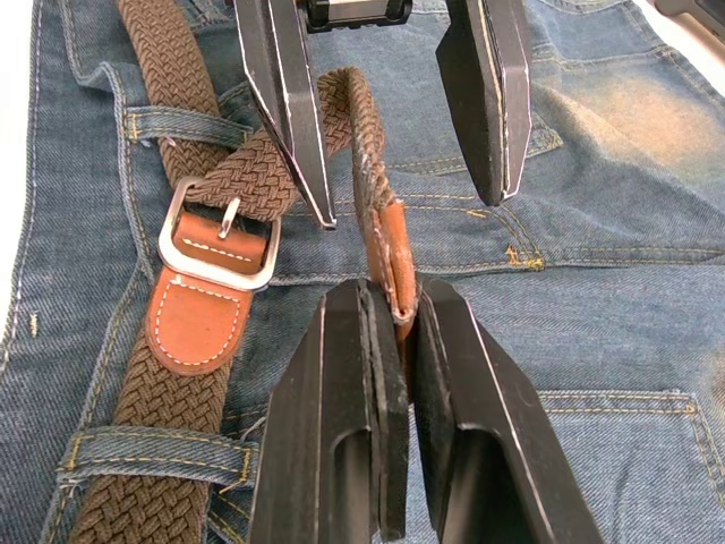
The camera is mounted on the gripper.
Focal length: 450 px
Q: How do the silver buckle located at (219, 232) and point (195, 64) compare, which is closer to the camera? Use a full sentence.
A: Between the silver buckle located at (219, 232) and point (195, 64), the lens is nearest to the silver buckle located at (219, 232).
Q: How do point (517, 173) and point (330, 377) compare, which is closer to the camera? Use a full sentence.
A: Between point (517, 173) and point (330, 377), the lens is nearest to point (330, 377).
Q: How do point (148, 273) and point (77, 138) compare, which is closer to the camera? Use a full sentence.
A: Between point (148, 273) and point (77, 138), the lens is nearest to point (148, 273).
